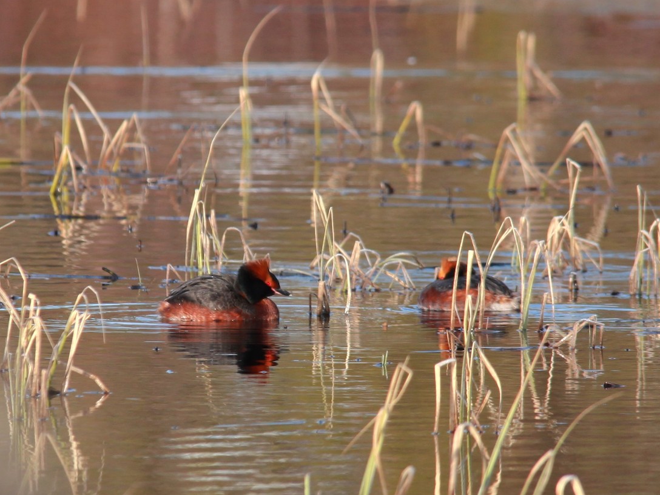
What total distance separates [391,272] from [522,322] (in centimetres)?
210

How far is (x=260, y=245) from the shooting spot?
1372cm

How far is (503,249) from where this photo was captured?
569 inches

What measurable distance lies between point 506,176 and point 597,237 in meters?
4.83

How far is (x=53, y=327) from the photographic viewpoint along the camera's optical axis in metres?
9.95

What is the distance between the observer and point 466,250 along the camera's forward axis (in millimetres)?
13388

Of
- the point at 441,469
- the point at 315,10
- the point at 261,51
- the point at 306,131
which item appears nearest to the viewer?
the point at 441,469

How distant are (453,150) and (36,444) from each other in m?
15.1

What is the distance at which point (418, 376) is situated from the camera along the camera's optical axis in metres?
8.99

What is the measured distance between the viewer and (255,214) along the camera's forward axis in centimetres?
1571

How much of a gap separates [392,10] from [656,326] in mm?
37061

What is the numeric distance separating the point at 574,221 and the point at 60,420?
347 inches

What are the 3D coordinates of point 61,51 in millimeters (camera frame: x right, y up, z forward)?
(-6778, 4955, 33976)

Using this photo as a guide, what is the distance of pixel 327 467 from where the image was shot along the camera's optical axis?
707 centimetres

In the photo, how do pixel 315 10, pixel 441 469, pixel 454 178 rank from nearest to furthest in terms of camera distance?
pixel 441 469
pixel 454 178
pixel 315 10

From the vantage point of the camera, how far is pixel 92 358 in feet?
30.3

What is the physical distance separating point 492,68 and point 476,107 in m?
7.40

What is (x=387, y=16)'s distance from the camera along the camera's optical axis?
1776 inches

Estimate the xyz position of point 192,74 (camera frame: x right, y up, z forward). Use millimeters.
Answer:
(-3139, 3957, 30755)

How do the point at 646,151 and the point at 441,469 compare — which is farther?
the point at 646,151

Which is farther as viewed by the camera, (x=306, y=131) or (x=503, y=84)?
(x=503, y=84)

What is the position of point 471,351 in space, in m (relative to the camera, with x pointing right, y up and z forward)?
(0.91, -0.67, 8.71)

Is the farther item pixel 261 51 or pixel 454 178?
pixel 261 51
